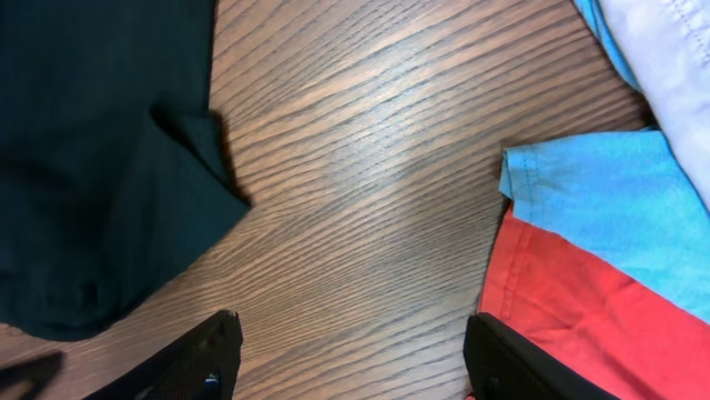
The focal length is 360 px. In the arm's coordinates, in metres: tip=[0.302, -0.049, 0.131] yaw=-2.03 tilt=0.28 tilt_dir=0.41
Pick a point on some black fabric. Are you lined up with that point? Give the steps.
Black fabric: pixel (119, 205)
Where the gripper would land: (400, 200)
Error right in the image ≈ -0.221 m
Error up in the image ≈ -0.019 m
Image right, in the arm's axes = (cos(yaw), sin(yaw)) = (cos(-2.03), sin(-2.03)) = (-0.443, -0.896)
Image up, in the arm's axes = (-sin(yaw), cos(yaw)) = (0.896, -0.443)
Move = error right × image right + error up × image up = -0.221 × (-0.443, -0.896) + (-0.019) × (0.896, -0.443) = (0.081, 0.206) m
Goal = tip + move = (0.302, -0.049) + (0.081, 0.206) = (0.383, 0.157) m
Length of the move = √(0.081² + 0.206²) = 0.221 m
Lined up (within 0.02 m)? 0.221 ≥ 0.02, so no
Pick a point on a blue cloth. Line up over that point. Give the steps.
Blue cloth: pixel (597, 187)
Where the gripper would land: (400, 200)
Error right in the image ≈ 0.104 m
Error up in the image ≈ 0.018 m
Image right, in the arm's axes = (cos(yaw), sin(yaw)) = (cos(-2.03), sin(-2.03)) = (-0.443, -0.896)
Image up, in the arm's axes = (-sin(yaw), cos(yaw)) = (0.896, -0.443)
Move = error right × image right + error up × image up = 0.104 × (-0.443, -0.896) + 0.018 × (0.896, -0.443) = (-0.030, -0.101) m
Goal = tip + move = (0.302, -0.049) + (-0.030, -0.101) = (0.272, -0.150) m
Length of the move = √((-0.030)² + (-0.101)²) = 0.105 m
Lined up before the move (within 0.02 m)? 0.105 ≥ 0.02, so no
